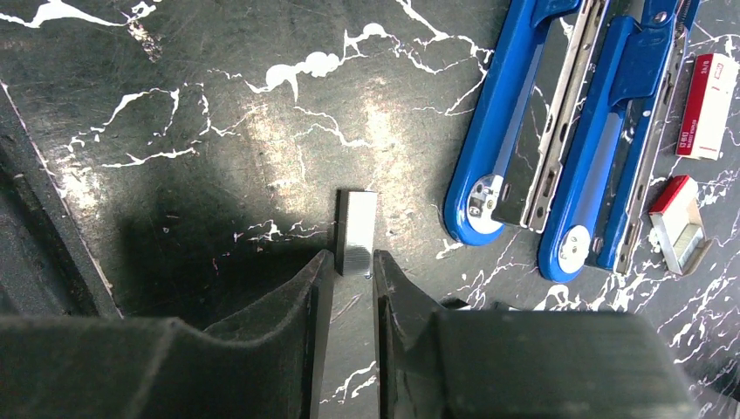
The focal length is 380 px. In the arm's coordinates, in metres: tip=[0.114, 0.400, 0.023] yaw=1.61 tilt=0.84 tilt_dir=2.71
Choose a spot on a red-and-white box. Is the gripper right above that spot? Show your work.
Red-and-white box: at (716, 67)
Where the gripper would land: (349, 257)
Offset right in the picture ≈ 0.271 m
Offset up in the picture ≈ 0.098 m
Picture right, in the arm's axes = (cos(yaw), sin(yaw)) = (cos(1.61), sin(1.61)) = (-0.039, 0.999)
Picture up, in the arm's axes = (-sin(yaw), cos(yaw)) = (-0.999, -0.039)
Move = offset right × picture right + offset up × picture up = 0.271 × (-0.039, 0.999) + 0.098 × (-0.999, -0.039) = (-0.108, 0.267) m
Target = tip + move = (0.114, 0.400) + (-0.108, 0.267) = (0.006, 0.667) m
Distance to move = √((-0.108)² + 0.267²) = 0.288 m
Lined up (within 0.02 m)? 0.288 ≥ 0.02, so no
